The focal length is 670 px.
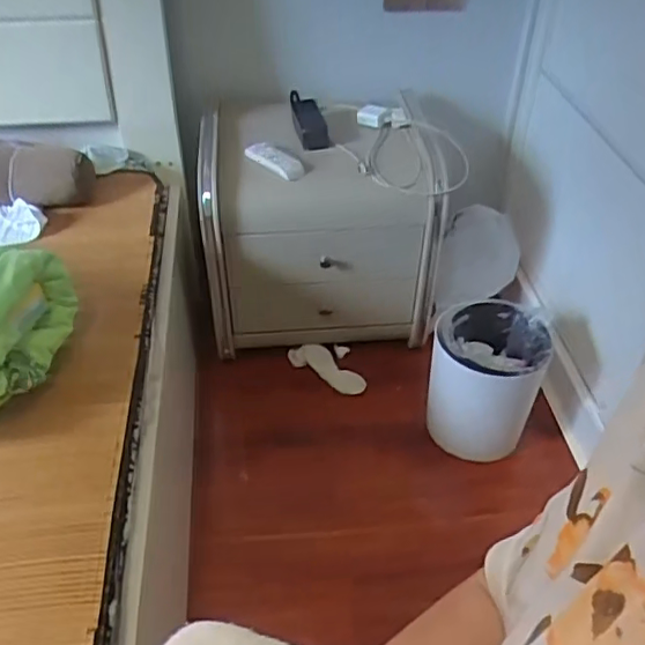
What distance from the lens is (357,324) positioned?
150.1 centimetres

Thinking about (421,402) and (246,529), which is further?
(421,402)

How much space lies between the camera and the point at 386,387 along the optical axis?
1.485 m

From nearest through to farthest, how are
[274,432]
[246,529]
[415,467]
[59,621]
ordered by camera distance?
[59,621], [246,529], [415,467], [274,432]

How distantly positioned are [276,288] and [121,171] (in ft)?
1.367

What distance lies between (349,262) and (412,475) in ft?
1.484

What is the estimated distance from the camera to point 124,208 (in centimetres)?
126.0

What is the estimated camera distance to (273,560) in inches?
46.63

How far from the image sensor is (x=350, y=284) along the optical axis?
56.31 inches

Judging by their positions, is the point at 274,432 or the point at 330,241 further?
the point at 274,432

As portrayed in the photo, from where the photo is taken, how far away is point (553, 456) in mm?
1350

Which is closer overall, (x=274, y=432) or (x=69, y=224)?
(x=69, y=224)

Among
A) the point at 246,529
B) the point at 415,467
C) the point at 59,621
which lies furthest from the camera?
the point at 415,467

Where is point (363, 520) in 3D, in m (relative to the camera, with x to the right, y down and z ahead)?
(0.077, 0.370, 1.247)

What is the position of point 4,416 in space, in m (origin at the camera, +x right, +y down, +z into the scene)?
(-0.420, 0.124, 0.882)

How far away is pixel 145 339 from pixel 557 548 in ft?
2.671

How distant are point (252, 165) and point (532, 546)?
1.078m

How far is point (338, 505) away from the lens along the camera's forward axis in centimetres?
128.1

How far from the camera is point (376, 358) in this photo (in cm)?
155.4

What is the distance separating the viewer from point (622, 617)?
25.9cm

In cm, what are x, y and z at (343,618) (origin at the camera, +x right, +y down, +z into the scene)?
(3.6, 50.4, 113.5)

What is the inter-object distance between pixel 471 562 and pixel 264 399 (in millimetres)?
555

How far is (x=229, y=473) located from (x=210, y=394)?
0.578 ft
